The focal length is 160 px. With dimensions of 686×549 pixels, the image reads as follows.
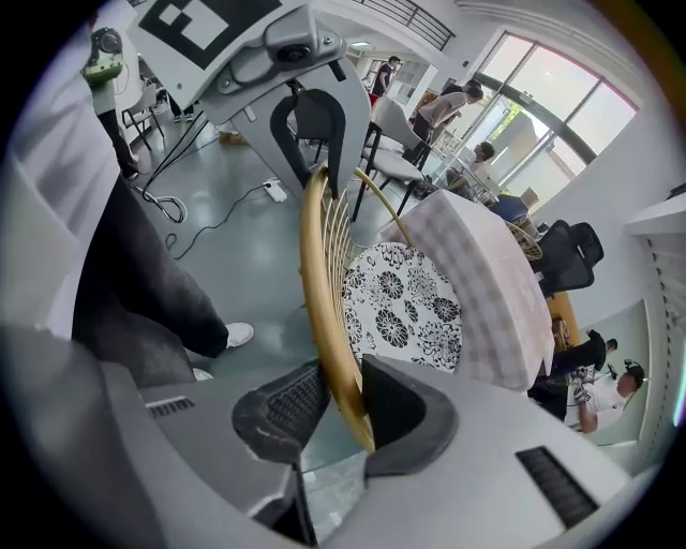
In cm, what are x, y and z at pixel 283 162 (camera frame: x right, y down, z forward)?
(-5.1, -9.2, 11.1)

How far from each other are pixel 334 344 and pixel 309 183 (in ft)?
0.401

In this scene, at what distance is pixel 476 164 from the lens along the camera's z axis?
36.37 inches

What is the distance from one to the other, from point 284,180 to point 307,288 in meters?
0.098

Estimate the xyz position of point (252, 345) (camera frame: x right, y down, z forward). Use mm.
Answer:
(-422, 321, 641)

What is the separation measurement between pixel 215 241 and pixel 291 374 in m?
1.013

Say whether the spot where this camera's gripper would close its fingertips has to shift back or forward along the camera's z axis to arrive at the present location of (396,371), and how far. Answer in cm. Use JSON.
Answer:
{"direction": "back", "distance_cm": 2.7}

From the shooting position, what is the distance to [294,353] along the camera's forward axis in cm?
69.1

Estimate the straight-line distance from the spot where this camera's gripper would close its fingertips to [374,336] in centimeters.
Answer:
24.7

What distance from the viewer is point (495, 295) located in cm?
31.5

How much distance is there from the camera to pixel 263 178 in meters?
1.080

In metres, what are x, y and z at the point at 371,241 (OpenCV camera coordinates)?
(0.188, -0.243, 1.163)

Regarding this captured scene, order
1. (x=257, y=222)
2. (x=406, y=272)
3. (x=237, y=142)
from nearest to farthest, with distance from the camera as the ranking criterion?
(x=406, y=272) < (x=257, y=222) < (x=237, y=142)

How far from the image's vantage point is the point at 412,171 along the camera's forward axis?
98.0 centimetres

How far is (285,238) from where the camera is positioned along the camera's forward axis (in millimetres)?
932

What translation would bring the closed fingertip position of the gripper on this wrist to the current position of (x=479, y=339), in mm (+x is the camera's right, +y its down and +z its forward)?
(370, 122, 242)

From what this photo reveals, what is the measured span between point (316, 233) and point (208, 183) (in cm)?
141.9

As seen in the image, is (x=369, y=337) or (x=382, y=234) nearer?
(x=369, y=337)

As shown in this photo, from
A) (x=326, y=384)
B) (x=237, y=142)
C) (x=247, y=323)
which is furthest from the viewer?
(x=237, y=142)

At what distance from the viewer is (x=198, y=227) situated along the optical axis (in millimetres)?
750

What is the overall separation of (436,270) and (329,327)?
0.451 m

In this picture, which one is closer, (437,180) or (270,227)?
(270,227)

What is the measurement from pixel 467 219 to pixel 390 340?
0.419m

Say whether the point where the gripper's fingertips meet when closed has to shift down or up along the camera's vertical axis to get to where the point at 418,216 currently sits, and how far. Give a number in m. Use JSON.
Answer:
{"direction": "up", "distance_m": 0.260}

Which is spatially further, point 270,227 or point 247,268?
point 270,227

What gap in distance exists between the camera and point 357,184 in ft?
4.626

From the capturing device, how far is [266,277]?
0.795 m
